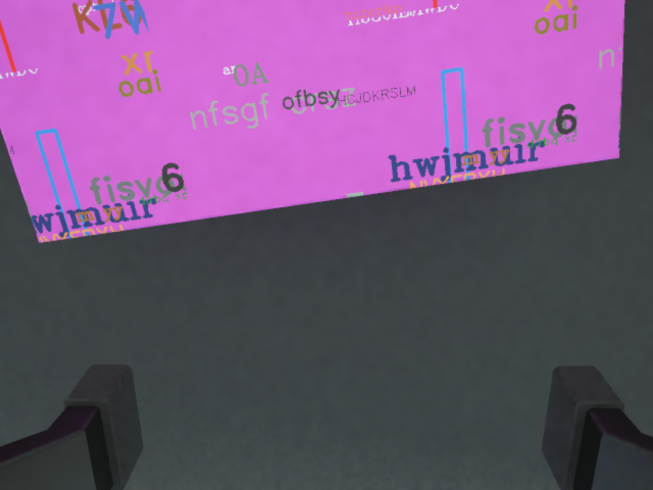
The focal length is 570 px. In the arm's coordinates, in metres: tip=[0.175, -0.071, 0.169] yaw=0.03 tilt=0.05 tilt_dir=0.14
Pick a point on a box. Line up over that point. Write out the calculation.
Box: pixel (293, 101)
Spot straight below the gripper: (329, 285)
Gap right in the picture ≈ -0.010 m
Gap up in the picture ≈ 0.072 m
Picture right, in the arm's axes = (cos(yaw), sin(yaw)) = (cos(0.03), sin(0.03)) = (1.000, 0.030)
Picture up, in the arm's axes = (-sin(yaw), cos(yaw)) = (-0.030, 1.000)
Move = gap right × picture right + gap up × picture up = -0.010 × (1.000, 0.030) + 0.072 × (-0.030, 1.000) = (-0.012, 0.072) m
New position = tip + move = (0.175, -0.071) + (-0.012, 0.072) = (0.163, 0.001) m
Length of the move = √((-0.012)² + 0.072²) = 0.073 m
Lined up before moving (within 0.02 m)? 0.073 ≥ 0.02, so no
